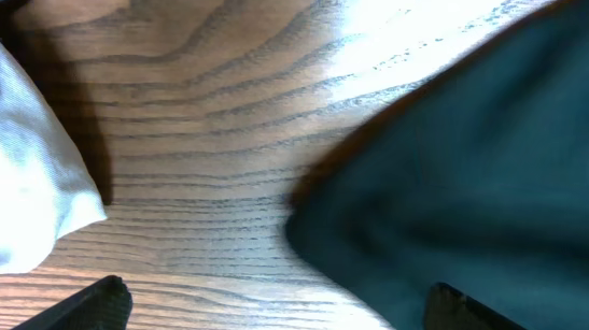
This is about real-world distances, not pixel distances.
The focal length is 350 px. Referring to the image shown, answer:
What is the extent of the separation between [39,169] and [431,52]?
13.1 centimetres

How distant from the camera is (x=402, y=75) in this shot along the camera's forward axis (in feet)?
0.398

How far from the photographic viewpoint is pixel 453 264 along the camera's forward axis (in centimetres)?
14.8

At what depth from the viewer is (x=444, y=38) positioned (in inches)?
4.58

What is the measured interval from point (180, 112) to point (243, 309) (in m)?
0.098

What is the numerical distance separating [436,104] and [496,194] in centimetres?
4.4

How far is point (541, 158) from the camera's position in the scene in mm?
129

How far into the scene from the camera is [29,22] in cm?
11.8

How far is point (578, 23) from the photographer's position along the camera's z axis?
11.3 cm

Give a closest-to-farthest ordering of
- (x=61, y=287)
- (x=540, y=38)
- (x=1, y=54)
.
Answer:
(x=1, y=54) < (x=540, y=38) < (x=61, y=287)

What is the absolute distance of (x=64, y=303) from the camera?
7.1 cm

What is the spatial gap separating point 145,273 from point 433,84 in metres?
0.146

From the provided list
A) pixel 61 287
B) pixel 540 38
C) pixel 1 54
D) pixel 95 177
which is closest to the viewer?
pixel 1 54

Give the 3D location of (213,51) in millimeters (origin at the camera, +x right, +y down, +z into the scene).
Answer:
(-28, -39, 120)

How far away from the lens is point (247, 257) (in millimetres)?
153

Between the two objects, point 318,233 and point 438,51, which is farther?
point 318,233

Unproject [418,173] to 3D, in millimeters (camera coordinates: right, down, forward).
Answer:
(47, 3, 134)

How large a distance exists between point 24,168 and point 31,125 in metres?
0.014

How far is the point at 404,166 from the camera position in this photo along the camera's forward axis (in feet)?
0.437

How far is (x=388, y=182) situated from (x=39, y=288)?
6.91 inches

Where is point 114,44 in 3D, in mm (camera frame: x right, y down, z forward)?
(-63, -42, 120)

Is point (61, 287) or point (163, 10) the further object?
point (61, 287)
